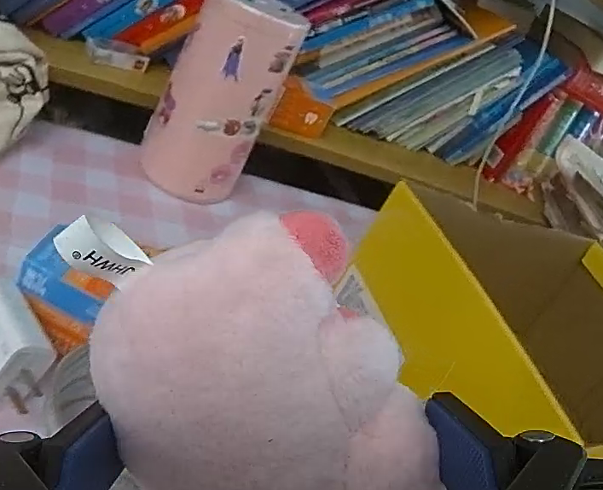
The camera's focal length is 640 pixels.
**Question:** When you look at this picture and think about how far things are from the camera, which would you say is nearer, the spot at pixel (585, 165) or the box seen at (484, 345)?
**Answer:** the box seen at (484, 345)

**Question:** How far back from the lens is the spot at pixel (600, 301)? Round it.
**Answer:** about 52cm

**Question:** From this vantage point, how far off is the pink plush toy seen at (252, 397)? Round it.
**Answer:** about 12cm

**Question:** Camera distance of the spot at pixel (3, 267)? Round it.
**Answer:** about 35cm

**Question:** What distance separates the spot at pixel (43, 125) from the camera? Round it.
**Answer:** about 50cm

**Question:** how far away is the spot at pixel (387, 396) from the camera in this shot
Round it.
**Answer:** about 13cm

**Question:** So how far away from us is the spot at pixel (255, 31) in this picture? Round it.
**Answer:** about 44cm

